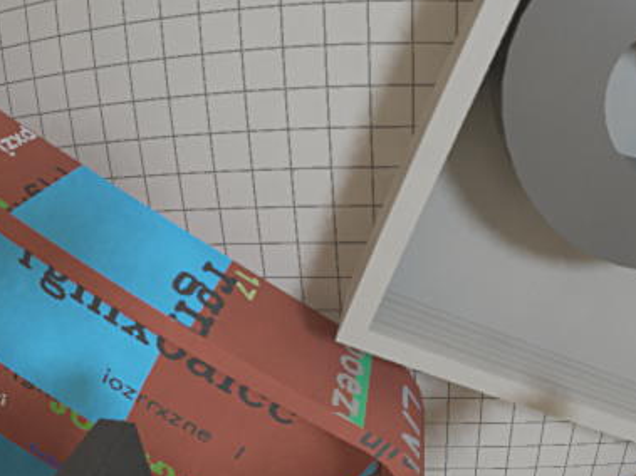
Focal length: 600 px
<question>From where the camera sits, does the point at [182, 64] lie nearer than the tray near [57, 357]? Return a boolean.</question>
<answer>true</answer>
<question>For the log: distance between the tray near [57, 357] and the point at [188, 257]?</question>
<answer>About 0.065 metres apart.</answer>
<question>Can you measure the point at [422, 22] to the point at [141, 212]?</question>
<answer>Around 0.079 metres, point to point.</answer>
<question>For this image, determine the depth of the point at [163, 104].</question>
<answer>Maybe 0.136 metres.</answer>
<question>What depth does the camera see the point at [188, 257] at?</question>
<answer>The point at [188, 257] sits about 0.140 metres away.</answer>
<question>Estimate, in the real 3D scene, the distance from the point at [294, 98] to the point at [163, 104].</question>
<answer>approx 0.032 metres</answer>
